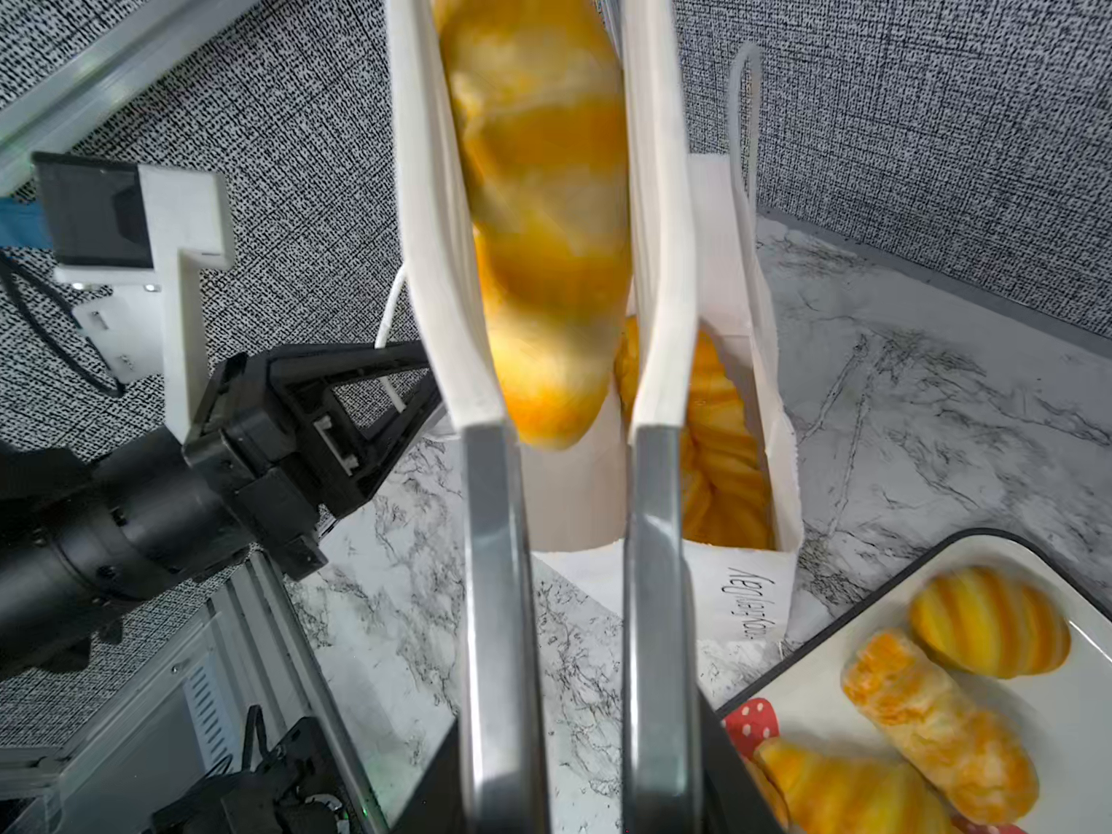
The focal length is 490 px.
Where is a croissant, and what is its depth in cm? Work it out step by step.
Pixel: (955, 739)
Edge pixels: (911, 762), (972, 702)
Apparent span = sqrt((972 - 911)^2 + (762 - 702)^2) = 86 px
True span: about 5.3 cm
Distance from the camera = focal length * true span / apparent span = 490 * 5.3 / 86 = 30.2 cm
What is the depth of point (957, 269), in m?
0.512
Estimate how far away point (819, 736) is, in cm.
36.5
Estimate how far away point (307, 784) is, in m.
0.454
